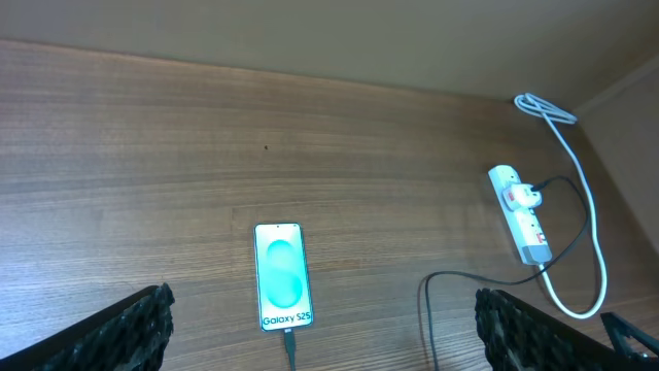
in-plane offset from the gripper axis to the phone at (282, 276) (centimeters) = 6.5 to the left and 24.3 down
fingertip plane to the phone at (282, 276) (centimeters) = 28.8
